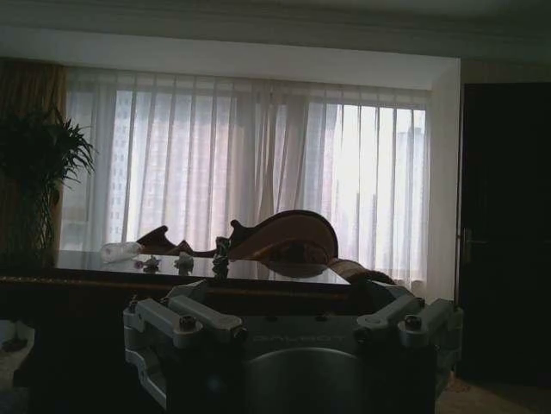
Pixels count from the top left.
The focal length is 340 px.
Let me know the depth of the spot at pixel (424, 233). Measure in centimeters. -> Somewhere near 326.6 cm.
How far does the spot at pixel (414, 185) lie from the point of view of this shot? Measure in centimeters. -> Maybe 328.5 cm.
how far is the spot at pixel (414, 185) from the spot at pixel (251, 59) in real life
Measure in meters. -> Looks like 1.921 m.
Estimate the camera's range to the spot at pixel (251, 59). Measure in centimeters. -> I'd say 268.0 cm.
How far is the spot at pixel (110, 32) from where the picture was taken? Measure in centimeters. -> Estimated at 233.6 cm.
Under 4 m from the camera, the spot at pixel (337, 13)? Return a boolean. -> true
